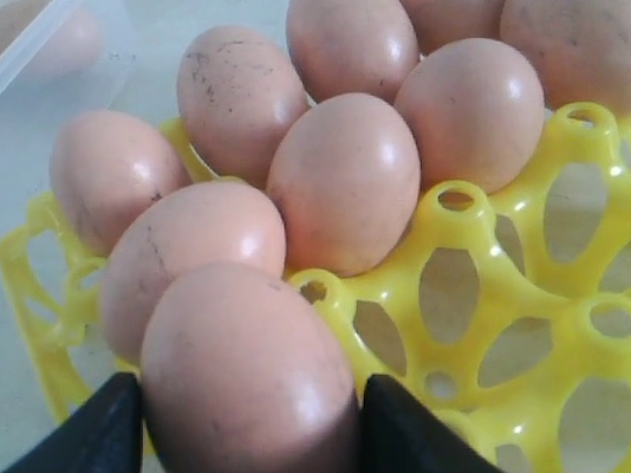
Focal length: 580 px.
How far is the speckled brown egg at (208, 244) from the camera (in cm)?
14.9
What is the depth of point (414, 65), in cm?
19.6
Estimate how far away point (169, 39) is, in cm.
34.1
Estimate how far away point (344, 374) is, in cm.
10.8
